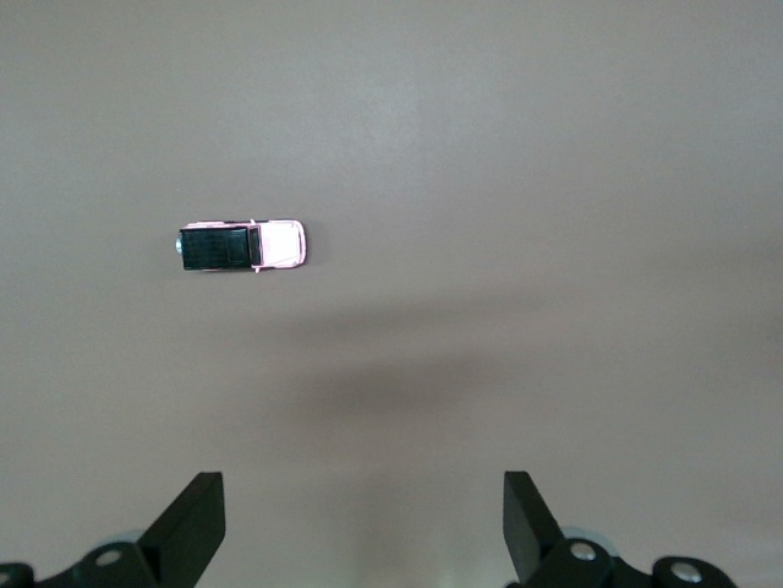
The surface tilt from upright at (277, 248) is 75°.
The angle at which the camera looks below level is 79°.
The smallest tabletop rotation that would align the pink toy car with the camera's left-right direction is 0°.
